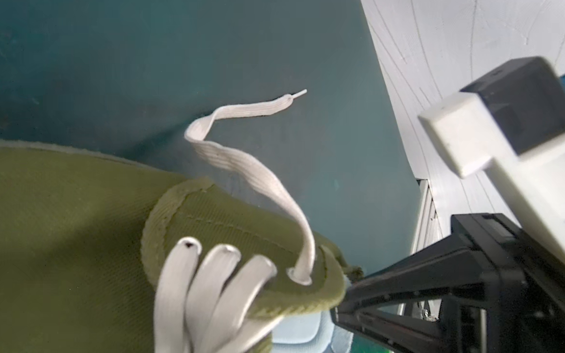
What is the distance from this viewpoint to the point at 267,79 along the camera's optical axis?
0.235m

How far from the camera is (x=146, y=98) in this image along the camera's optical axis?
0.494 ft

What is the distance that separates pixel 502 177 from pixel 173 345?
0.460 ft

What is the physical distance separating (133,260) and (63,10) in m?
0.099

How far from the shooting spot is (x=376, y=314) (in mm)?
190

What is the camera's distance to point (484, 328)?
0.556ft

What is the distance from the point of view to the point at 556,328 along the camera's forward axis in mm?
152

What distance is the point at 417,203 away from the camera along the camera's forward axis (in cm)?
56.2

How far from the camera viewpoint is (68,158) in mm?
116

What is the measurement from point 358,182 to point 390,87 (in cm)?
22.7

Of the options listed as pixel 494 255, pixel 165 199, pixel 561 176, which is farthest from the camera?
pixel 494 255

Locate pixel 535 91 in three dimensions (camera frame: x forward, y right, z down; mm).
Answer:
(139, 96, -31)

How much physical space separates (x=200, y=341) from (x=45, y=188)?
80mm

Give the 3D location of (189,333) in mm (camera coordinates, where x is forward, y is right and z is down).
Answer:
(83, -25, 39)

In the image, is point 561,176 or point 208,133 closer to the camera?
point 561,176

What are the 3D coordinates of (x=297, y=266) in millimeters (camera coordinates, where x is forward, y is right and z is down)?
(113, 5, 29)

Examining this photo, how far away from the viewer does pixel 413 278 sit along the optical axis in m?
0.182

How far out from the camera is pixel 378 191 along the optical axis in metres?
0.415

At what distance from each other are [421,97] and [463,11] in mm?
118

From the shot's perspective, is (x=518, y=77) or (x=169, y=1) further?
(x=169, y=1)

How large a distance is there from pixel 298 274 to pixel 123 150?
0.302 feet

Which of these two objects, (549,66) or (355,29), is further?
(355,29)

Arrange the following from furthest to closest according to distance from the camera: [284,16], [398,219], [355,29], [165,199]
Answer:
[398,219] → [355,29] → [284,16] → [165,199]
